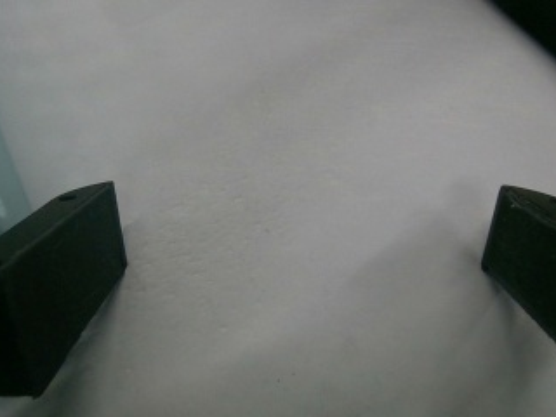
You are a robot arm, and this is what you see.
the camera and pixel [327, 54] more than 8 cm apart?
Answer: yes
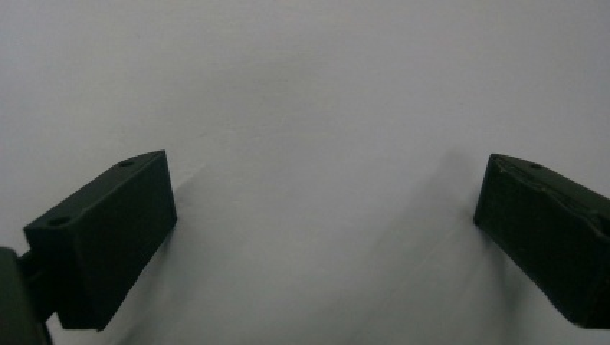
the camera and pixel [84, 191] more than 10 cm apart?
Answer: no
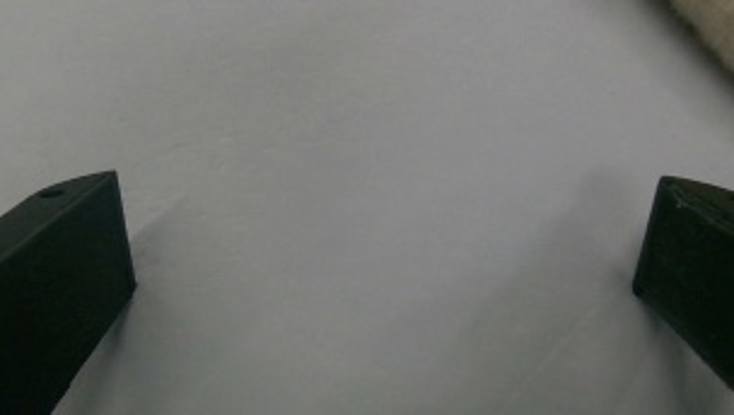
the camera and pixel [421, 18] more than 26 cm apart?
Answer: no
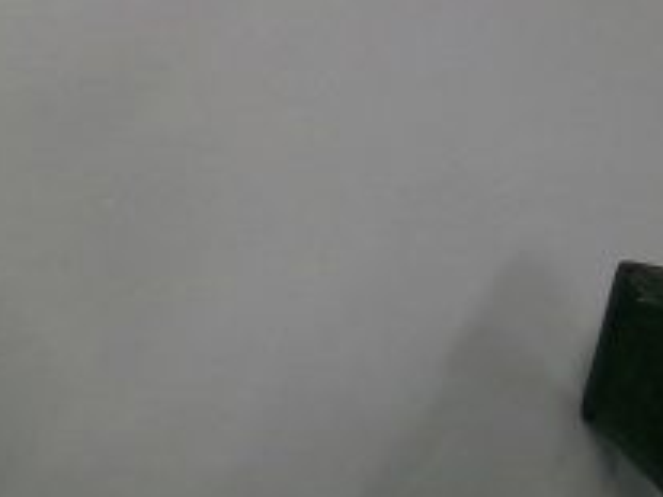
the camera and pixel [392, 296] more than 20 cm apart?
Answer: no
